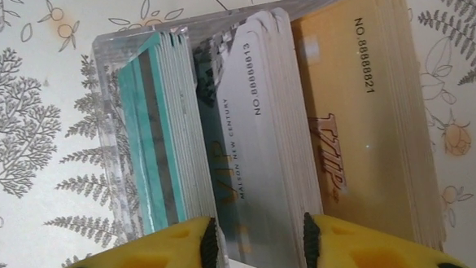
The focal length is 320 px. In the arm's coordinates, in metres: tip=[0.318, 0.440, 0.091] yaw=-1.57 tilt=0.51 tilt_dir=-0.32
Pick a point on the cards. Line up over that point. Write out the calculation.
Cards: at (263, 134)
Where the gripper would land: (249, 209)
Error right in the picture ≈ 0.004 m
Error up in the picture ≈ 0.028 m
Picture right, in the arm's axes = (cos(yaw), sin(yaw)) = (cos(-1.57), sin(-1.57)) = (0.001, -1.000)
Picture up, in the arm's axes = (-sin(yaw), cos(yaw)) = (1.000, 0.001)
Move = error right × picture right + error up × picture up = 0.004 × (0.001, -1.000) + 0.028 × (1.000, 0.001) = (0.028, -0.004) m
New position = tip + move = (0.318, 0.440) + (0.028, -0.004) = (0.346, 0.436) m
Length of the move = √(0.028² + (-0.004)²) = 0.028 m
Already lined up (within 0.02 m)? 0.028 ≥ 0.02, so no
